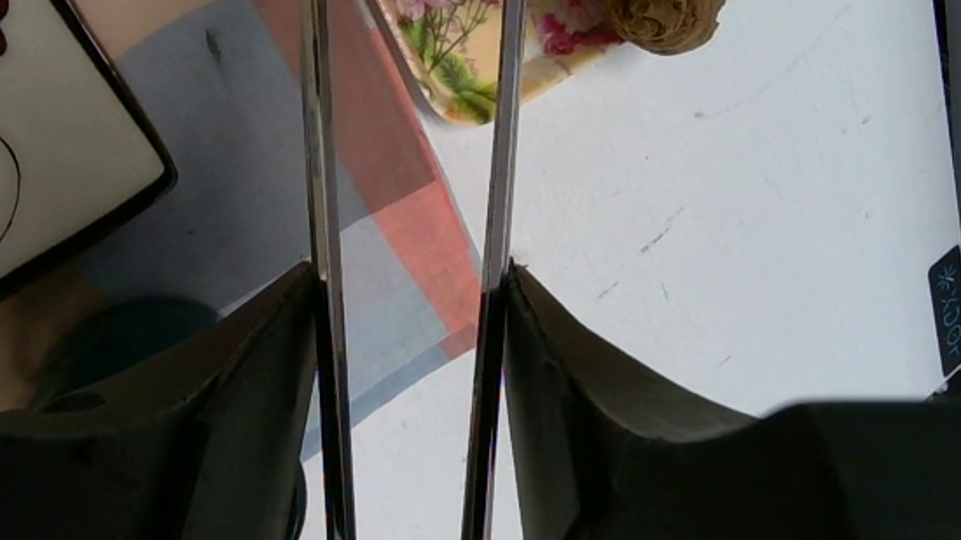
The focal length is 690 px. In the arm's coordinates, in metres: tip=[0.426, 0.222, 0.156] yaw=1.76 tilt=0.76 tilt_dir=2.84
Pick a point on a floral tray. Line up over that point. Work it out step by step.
Floral tray: pixel (444, 32)
Where the gripper would land: (282, 169)
Offset right in the image ~ 0.069 m
Offset up in the image ~ 0.053 m
Image right, in the arm's axes = (cos(yaw), sin(yaw)) = (cos(1.76), sin(1.76)) = (-0.188, 0.982)
Image up, in the arm's axes = (-sin(yaw), cos(yaw)) = (-0.982, -0.188)
Move = offset right * image right + offset up * image up = 0.069 * (-0.188, 0.982) + 0.053 * (-0.982, -0.188) = (-0.065, 0.058) m
New position = tip + move = (0.426, 0.222) + (-0.065, 0.058) = (0.361, 0.280) m
Distance to move = sqrt((-0.065)**2 + 0.058**2) = 0.087 m
Lined up already (within 0.02 m)? 0.087 >= 0.02, so no
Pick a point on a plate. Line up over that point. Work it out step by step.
Plate: pixel (16, 145)
Where the gripper would land: (282, 169)
Offset right in the image ~ -0.089 m
Offset up in the image ~ 0.016 m
Image right, in the arm's axes = (cos(yaw), sin(yaw)) = (cos(1.76), sin(1.76)) = (-0.188, 0.982)
Image up, in the arm's axes = (-sin(yaw), cos(yaw)) = (-0.982, -0.188)
Move = offset right * image right + offset up * image up = -0.089 * (-0.188, 0.982) + 0.016 * (-0.982, -0.188) = (0.001, -0.090) m
New position = tip + move = (0.426, 0.222) + (0.001, -0.090) = (0.427, 0.132) m
Distance to move = sqrt(0.001**2 + (-0.090)**2) = 0.090 m
Lined up already (within 0.02 m)? 0.090 >= 0.02, so no
